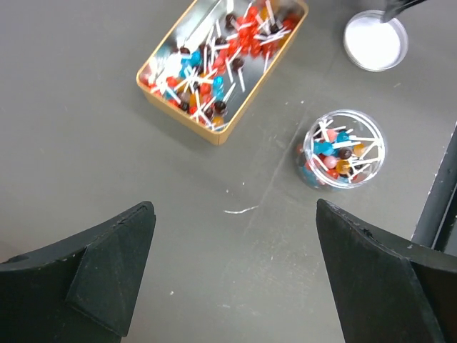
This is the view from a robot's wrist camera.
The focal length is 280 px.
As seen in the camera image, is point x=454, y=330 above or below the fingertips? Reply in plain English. Point x=454, y=330 appears below the fingertips in the camera image.
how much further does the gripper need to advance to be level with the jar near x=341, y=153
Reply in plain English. Still 12.8 cm.
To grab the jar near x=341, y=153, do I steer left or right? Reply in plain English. My answer: right.
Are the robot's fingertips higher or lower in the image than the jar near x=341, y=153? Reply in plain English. In the image, the robot's fingertips appear lower than the jar near x=341, y=153.
